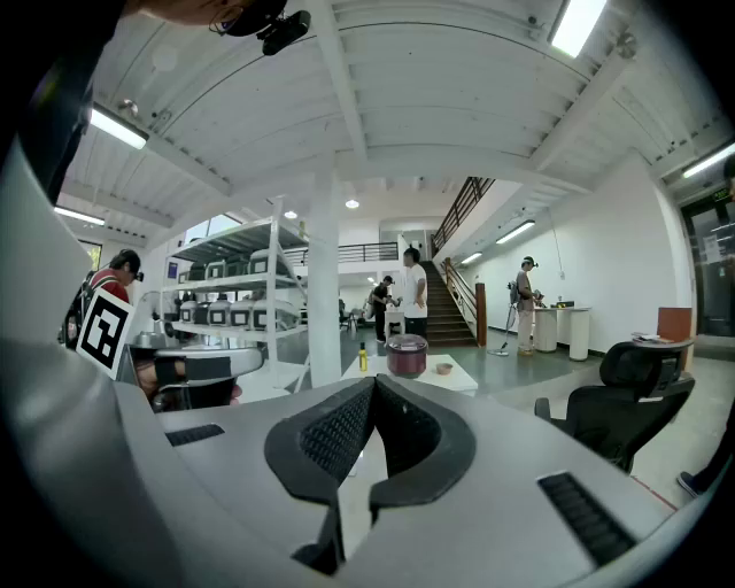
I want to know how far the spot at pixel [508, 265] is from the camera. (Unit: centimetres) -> 381.0 cm
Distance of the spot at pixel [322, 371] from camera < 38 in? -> No
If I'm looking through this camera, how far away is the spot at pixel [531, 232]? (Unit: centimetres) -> 286.2 cm
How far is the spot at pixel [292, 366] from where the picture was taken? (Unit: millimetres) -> 1517 mm
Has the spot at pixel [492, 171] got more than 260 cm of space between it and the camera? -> No
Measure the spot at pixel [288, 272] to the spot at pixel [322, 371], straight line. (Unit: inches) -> 36.3 in
